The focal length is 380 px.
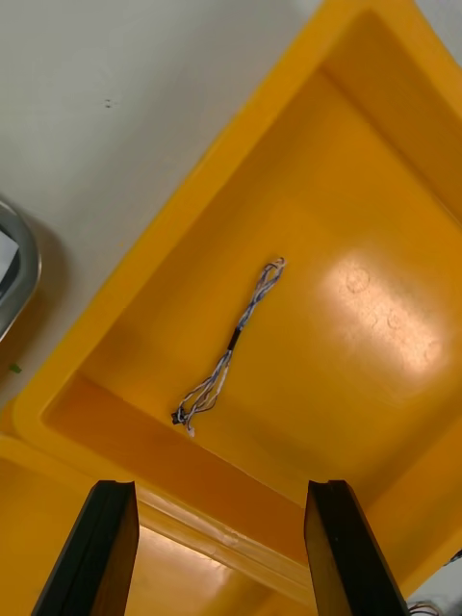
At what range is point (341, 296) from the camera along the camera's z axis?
292 millimetres

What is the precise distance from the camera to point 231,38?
0.230 m

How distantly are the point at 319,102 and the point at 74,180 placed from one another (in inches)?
6.63

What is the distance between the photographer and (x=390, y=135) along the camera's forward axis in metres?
0.261

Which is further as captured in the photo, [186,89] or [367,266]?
[367,266]

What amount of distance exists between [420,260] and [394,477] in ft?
0.665

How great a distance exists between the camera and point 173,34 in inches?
8.87

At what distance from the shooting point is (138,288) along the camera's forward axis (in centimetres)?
20.0

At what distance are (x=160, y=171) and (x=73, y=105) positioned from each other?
64 mm

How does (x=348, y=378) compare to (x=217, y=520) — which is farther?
(x=348, y=378)

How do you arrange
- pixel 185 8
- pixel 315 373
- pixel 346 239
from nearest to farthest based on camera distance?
1. pixel 185 8
2. pixel 346 239
3. pixel 315 373

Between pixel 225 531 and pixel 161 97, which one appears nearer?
pixel 161 97

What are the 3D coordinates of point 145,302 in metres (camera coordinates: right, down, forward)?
(-0.055, -0.004, 0.271)

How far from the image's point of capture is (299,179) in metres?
0.262

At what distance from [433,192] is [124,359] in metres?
0.260

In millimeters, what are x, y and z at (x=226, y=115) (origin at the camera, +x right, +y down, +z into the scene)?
(2, -124, 244)

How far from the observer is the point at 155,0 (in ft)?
0.718

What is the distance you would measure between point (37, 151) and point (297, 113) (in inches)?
6.66

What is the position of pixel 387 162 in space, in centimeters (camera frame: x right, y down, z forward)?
(11.7, -10.4, 26.8)

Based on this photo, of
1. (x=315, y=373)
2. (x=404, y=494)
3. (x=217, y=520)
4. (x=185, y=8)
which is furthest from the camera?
(x=404, y=494)

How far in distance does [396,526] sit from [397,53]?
1.166 feet

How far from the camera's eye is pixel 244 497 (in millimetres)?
301

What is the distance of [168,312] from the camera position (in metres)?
0.275
